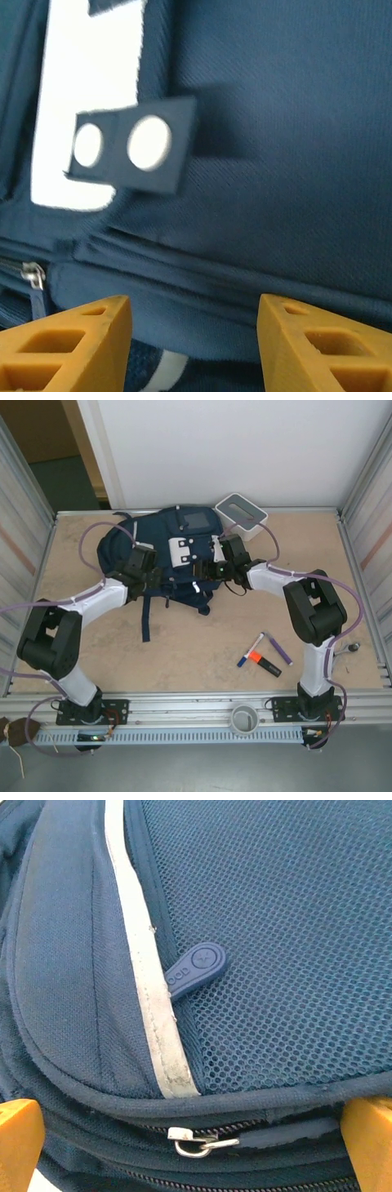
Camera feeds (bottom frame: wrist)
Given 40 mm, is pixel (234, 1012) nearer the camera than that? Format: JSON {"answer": false}
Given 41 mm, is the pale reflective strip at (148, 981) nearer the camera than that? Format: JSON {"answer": false}
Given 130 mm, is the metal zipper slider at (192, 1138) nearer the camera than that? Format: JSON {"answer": true}
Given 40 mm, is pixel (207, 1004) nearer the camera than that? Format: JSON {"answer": false}
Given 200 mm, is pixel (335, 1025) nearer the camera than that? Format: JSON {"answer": true}
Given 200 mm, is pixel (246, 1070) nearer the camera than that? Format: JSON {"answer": true}
